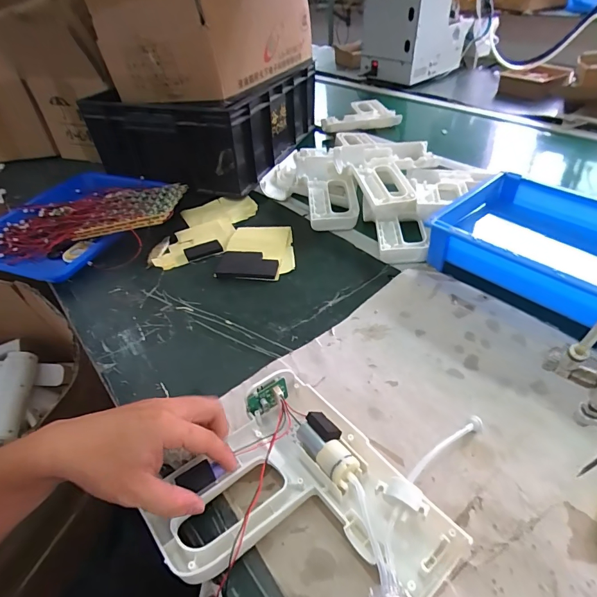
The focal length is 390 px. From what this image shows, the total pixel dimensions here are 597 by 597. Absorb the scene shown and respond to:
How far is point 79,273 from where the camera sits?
624 mm

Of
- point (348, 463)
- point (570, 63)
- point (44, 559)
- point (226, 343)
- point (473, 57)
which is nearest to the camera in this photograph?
point (348, 463)

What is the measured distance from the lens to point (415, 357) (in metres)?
0.46

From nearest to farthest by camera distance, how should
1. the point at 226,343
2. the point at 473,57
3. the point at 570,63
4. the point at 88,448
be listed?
1. the point at 88,448
2. the point at 226,343
3. the point at 570,63
4. the point at 473,57

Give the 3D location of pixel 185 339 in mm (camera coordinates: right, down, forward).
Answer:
(-147, 54, 502)

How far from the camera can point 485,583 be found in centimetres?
29.0

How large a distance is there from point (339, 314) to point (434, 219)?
0.620ft

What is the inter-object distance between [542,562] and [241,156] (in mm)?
838

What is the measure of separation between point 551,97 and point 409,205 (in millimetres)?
921

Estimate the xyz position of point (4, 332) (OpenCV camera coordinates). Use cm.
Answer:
(-79.6, 9.1, 104.5)

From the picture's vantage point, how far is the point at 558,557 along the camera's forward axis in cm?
29.8

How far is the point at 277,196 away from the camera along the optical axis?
0.80m

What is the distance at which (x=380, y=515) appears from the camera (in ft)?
1.08

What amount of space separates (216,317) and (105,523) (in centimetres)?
49.8

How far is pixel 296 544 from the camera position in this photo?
0.31 metres

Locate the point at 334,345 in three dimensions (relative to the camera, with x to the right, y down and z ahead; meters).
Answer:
(0.045, 0.058, 0.479)

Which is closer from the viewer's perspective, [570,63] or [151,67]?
[151,67]

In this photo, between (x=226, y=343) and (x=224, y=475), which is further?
(x=226, y=343)

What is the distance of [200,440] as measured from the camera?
0.31 metres

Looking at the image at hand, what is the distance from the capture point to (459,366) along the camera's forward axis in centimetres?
44.4

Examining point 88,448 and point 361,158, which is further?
point 361,158

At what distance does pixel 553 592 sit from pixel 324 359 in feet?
0.91

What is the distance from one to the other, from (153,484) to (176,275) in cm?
38.0
